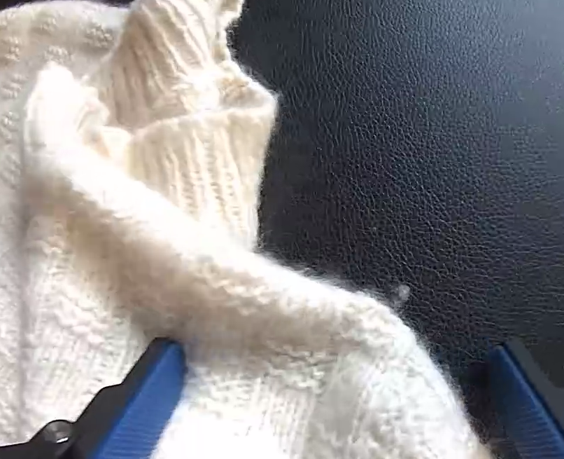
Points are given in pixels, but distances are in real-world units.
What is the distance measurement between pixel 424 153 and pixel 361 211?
0.03m

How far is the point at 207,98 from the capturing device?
129 millimetres

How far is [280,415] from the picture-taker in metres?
0.10

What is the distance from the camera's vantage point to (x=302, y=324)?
0.319 ft

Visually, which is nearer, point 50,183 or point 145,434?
point 145,434

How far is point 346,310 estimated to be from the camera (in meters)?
0.10

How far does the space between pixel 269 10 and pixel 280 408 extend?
0.483ft

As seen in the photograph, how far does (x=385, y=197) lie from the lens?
132 millimetres

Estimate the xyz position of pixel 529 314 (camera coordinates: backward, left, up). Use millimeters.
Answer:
(-115, -75, -27)

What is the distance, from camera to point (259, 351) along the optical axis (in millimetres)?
102

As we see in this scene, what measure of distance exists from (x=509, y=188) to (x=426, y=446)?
8.8 centimetres

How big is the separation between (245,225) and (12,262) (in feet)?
0.27

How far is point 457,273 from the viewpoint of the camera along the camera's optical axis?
12.3 cm

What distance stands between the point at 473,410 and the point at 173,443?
0.08 meters

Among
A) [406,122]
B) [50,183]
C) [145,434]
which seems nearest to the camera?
[145,434]

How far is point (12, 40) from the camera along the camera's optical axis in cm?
16.2

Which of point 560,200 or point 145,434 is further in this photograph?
point 560,200

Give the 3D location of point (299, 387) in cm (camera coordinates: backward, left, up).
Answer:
(-9.9, -0.3, -3.8)

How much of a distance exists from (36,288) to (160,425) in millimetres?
53

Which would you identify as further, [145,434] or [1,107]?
[1,107]

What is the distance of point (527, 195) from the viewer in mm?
125

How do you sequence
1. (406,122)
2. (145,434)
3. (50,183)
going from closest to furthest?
(145,434), (50,183), (406,122)

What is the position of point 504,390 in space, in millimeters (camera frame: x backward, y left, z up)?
(-87, -51, -39)
